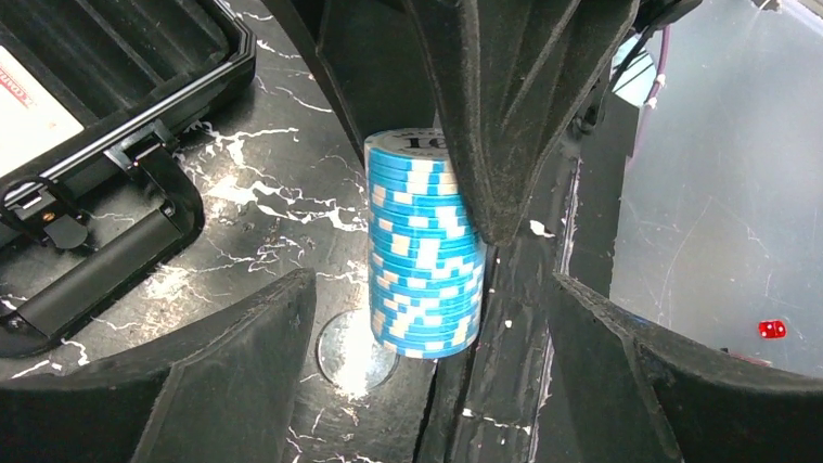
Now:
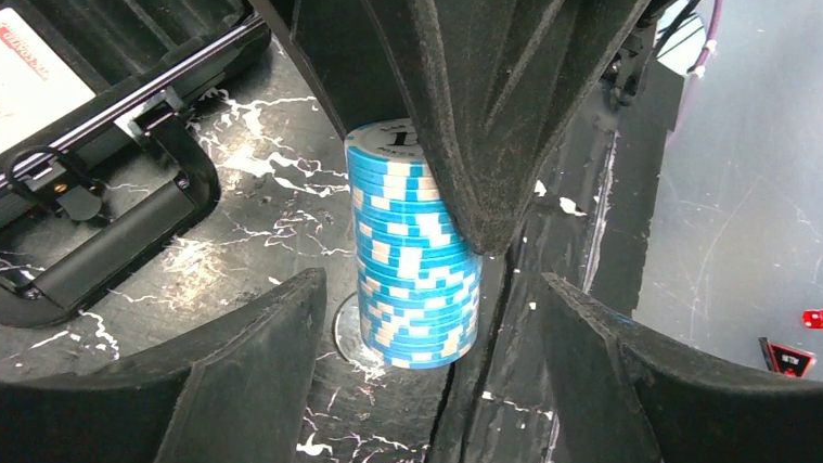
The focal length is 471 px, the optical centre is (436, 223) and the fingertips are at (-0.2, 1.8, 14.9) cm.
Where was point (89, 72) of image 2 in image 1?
[77, 105]
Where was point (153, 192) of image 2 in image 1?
[139, 220]
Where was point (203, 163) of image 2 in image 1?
[189, 191]
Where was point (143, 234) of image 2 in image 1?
[129, 261]
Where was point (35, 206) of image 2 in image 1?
[20, 236]
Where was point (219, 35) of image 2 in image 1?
[206, 71]
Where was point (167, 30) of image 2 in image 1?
[154, 67]
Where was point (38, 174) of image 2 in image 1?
[28, 203]
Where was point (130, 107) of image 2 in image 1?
[120, 139]
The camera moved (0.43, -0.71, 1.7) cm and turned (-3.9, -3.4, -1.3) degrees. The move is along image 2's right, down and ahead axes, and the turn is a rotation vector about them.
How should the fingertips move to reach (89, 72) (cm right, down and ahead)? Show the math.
In image 1: (77, 105)
Lens distortion: small
Without the rotation = (77, 105) rotated by (3.9, 3.4, 1.3) degrees = (116, 68)
Parallax in x = 116 − 89 = 27 px
Pixels from centre = 116 − 436 = -320 px
Depth = (focal length × move right − pixels from centre × move ahead) / parallax = (471 × 0.43 − (-320) × 1.7) / 27 = (202.53 − (-544)) / 27 = 746.53 / 27 = 27.6 cm
Right of the camera ≈ -20.6 cm
Down from the camera ≈ -9.1 cm
From the fingertips = (right, down, depth) − fingertips = (-20.6, -9.1, 27.6) − (-0.2, 1.8, 14.9) = (-20.4, -10.9, 12.7) cm
Would the fingertips close on that exact spot? no
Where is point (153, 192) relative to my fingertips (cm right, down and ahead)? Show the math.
In image 1: (139, 220)
Lens distortion: small
Without the rotation = (139, 220) rotated by (3.9, 3.4, 1.3) degrees = (176, 182)
Parallax in x = 176 − 153 = 23 px
Pixels from centre = 176 − 436 = -260 px
Depth = (focal length × move right − pixels from centre × move ahead) / parallax = (471 × 0.43 − (-260) × 1.7) / 23 = (202.53 − (-442)) / 23 = 644.53 / 23 = 28.0 cm
Right of the camera ≈ -17.0 cm
Down from the camera ≈ -1.9 cm
From the fingertips = (right, down, depth) − fingertips = (-17.0, -1.9, 28.0) − (-0.2, 1.8, 14.9) = (-16.8, -3.7, 13.1) cm
Would the fingertips close on that exact spot? no
